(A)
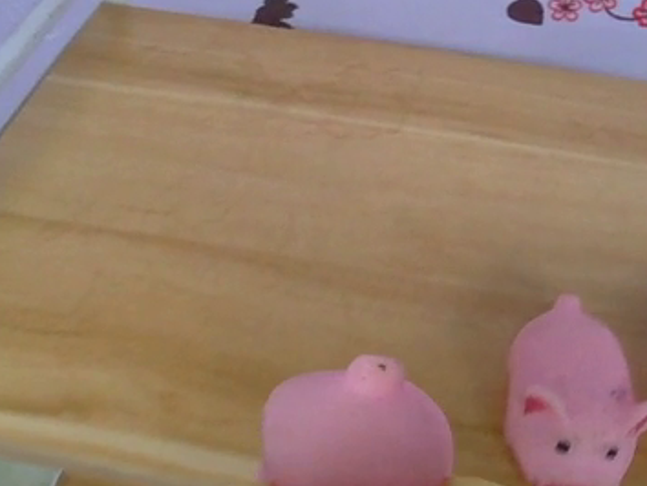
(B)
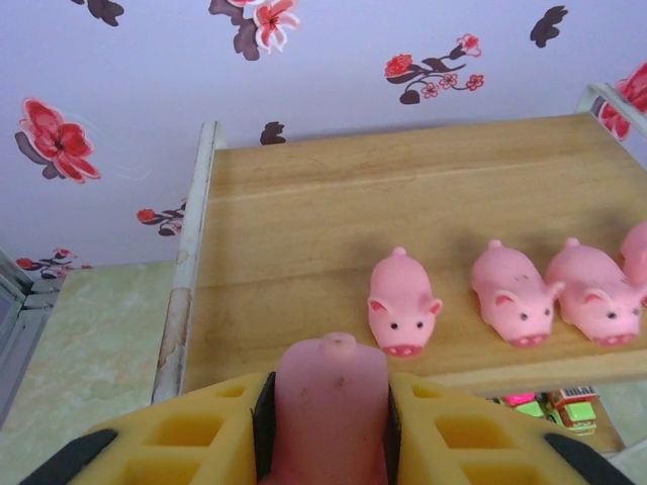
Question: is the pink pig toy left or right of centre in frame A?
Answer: right

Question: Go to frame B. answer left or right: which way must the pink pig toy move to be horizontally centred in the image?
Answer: left

